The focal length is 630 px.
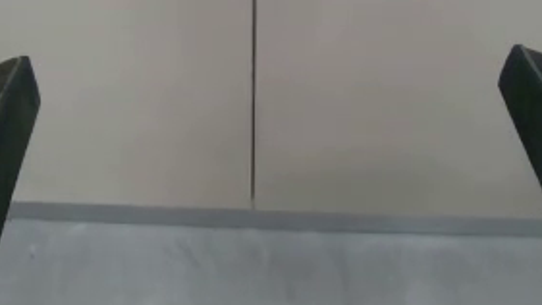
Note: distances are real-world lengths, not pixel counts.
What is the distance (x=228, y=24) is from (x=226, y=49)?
0.096 ft

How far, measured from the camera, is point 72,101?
2.012 ft

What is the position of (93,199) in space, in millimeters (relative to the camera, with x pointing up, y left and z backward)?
(-54, 207, -727)

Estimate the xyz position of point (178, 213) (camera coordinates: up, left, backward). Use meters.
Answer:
(-0.077, 0.122, -0.821)

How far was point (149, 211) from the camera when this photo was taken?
0.82 m

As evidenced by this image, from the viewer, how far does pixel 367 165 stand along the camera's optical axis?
680mm

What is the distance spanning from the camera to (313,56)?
1.866 ft

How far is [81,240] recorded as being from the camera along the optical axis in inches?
32.13

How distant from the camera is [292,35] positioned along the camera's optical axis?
0.55 m

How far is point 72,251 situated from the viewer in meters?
0.81

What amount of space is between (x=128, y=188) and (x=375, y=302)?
32.6 cm

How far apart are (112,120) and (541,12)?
0.40 metres

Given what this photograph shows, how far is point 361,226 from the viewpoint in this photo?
33.05 inches

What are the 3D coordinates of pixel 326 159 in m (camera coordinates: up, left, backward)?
(-0.006, -0.056, -0.675)

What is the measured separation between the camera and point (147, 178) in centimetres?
70.0

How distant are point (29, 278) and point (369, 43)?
0.51 metres
